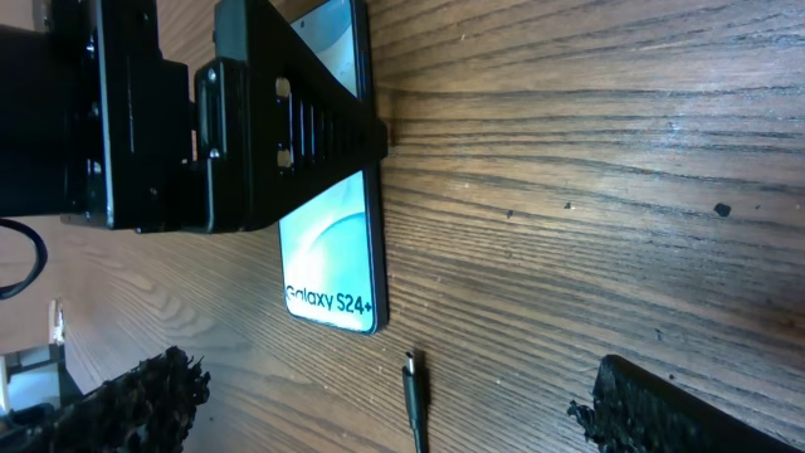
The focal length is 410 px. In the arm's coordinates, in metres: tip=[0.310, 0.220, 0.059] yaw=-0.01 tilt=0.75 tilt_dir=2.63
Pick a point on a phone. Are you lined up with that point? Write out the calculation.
Phone: pixel (331, 232)
Where the gripper would land if lowered straight down: (520, 306)
Gap right in the picture ≈ -0.095 m
Gap up in the picture ≈ 0.021 m
Picture right, in the arm's axes = (cos(yaw), sin(yaw)) = (cos(-0.01), sin(-0.01)) = (1.000, -0.010)
Picture up, in the arm's axes = (-sin(yaw), cos(yaw)) = (0.010, 1.000)
Move = gap right × picture right + gap up × picture up = -0.095 × (1.000, -0.010) + 0.021 × (0.010, 1.000) = (-0.095, 0.022) m
New position = tip + move = (0.310, 0.220) + (-0.095, 0.022) = (0.215, 0.242) m
Distance to move = √((-0.095)² + 0.022²) = 0.098 m
Lined up (within 0.02 m)? 0.098 ≥ 0.02, so no
